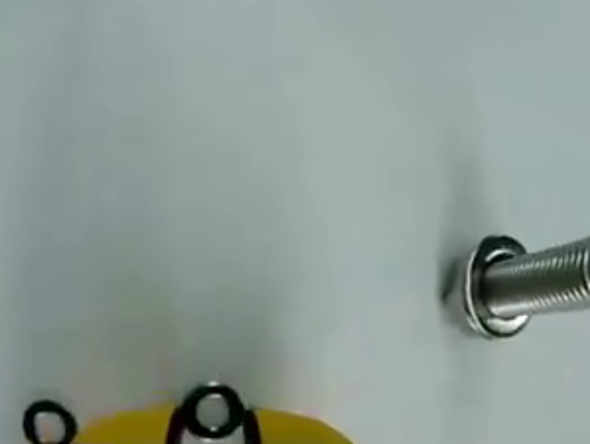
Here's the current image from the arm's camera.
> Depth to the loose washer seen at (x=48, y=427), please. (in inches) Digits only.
4.0
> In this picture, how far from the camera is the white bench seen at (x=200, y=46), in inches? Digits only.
5.7
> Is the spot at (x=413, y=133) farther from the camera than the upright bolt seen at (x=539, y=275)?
Yes.
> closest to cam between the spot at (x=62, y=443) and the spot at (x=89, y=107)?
spot at (x=62, y=443)
